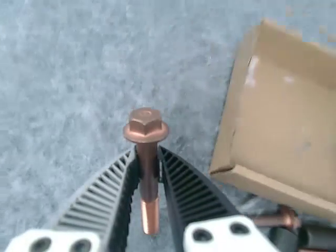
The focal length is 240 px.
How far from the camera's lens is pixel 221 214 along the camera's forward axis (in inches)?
3.33

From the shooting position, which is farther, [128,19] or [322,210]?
[128,19]

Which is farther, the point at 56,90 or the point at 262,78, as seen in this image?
the point at 262,78

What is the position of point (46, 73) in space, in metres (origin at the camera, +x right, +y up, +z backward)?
(-0.100, 0.044, -0.199)

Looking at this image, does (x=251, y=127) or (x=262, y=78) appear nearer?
(x=251, y=127)

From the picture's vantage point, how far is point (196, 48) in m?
0.250

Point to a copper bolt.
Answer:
(145,173)

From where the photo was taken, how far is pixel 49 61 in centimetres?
20.4

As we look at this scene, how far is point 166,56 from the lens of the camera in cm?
23.6

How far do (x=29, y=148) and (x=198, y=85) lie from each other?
0.153 meters

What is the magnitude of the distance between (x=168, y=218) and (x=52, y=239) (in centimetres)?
11.4

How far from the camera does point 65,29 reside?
8.70 inches

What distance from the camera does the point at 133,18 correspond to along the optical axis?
247 millimetres

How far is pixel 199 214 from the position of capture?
8.5cm

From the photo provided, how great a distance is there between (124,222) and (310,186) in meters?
0.192

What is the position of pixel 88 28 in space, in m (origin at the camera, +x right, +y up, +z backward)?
(-0.075, 0.094, -0.228)

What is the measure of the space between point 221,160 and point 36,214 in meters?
0.132

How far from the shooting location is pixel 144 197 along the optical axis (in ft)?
0.424
